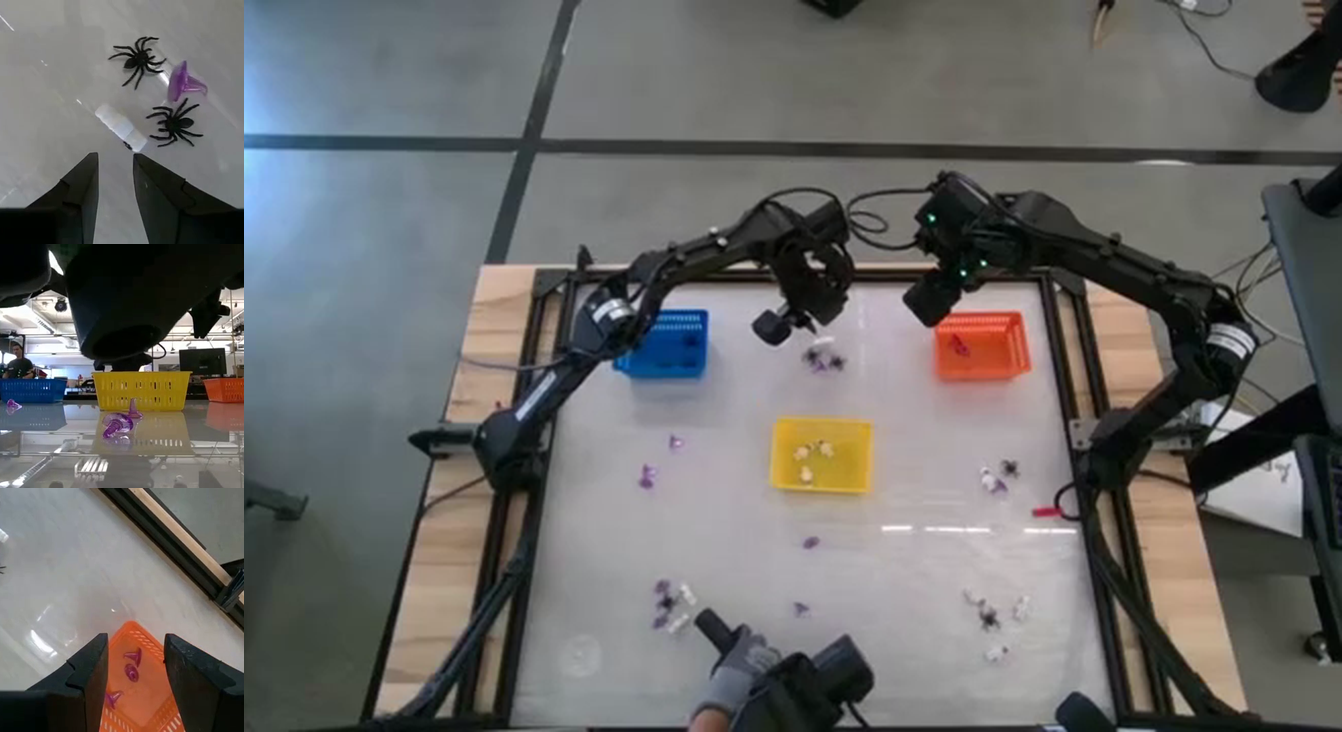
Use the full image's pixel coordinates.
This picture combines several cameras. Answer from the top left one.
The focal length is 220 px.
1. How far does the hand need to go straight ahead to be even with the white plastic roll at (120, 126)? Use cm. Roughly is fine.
Roughly 3 cm
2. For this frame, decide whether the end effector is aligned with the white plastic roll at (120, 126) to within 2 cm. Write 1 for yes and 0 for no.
1
